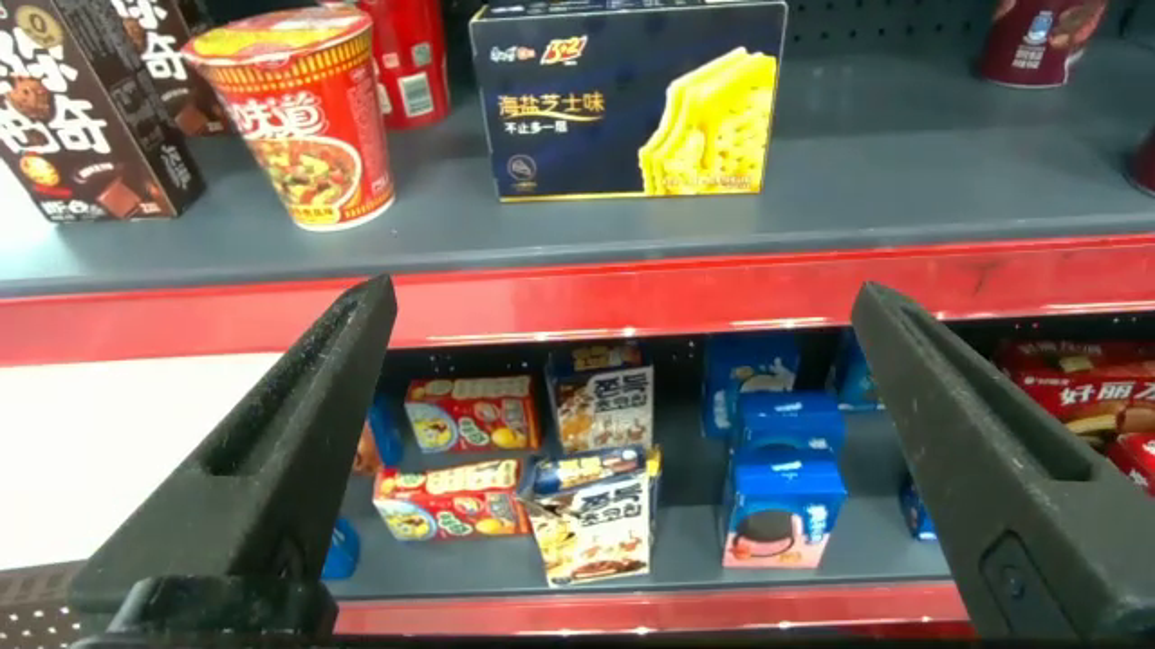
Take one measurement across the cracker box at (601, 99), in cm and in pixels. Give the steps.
Actual span ≈ 15.6 cm
Endpoints: (482, 103), (775, 94)
Span in the image = √((775 − 482)² + (103 − 94)²) = 293 px
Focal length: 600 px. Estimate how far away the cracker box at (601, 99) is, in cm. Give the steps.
Distance from the camera = focal length × actual span / span in the image = 600 × 15.6 / 293 = 31.9 cm
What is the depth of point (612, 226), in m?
0.337
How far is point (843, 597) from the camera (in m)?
0.593
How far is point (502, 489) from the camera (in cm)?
58.7
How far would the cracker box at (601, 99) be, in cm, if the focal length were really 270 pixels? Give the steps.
Distance from the camera = focal length × actual span / span in the image = 270 × 15.6 / 293 = 14.4 cm
